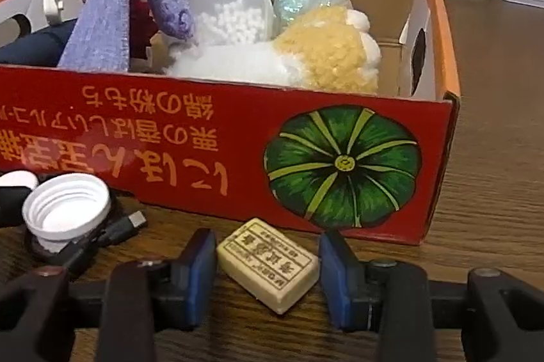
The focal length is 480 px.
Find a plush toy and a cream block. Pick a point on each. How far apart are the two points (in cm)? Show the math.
Plush toy: pixel (318, 50), depth ≈ 23.2 cm
Cream block: pixel (268, 264), depth ≈ 15.5 cm
Offset in the image plane ≈ 8.7 cm
Depth offset = 23.2 − 15.5 = 7.7 cm
Total distance = √(offset in the image plane² + depth offset²) = √(8.7² + 7.7²) = 11.6 cm
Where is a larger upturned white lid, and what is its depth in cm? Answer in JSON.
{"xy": [66, 204], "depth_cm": 19.6}
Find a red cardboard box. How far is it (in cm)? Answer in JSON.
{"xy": [164, 120], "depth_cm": 18.3}
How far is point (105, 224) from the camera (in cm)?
19.8
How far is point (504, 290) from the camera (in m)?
0.079
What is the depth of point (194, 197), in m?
0.203
